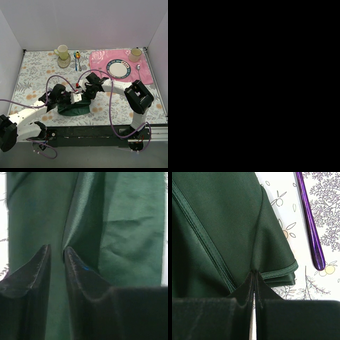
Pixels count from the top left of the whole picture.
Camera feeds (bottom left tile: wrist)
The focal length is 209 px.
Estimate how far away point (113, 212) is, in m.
0.200
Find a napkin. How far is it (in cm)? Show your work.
Pixel: (127, 202)
Edges: (8, 226), (164, 220)
Size in pixels = sqrt((164 - 8)^2 + (226 - 220)^2) = 156 px
Physical size ≈ 15.1 cm
Depth = focal length * physical size / size in pixels = 209 * 15.1 / 156 = 20.2 cm
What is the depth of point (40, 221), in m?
0.213
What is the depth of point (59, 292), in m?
0.210
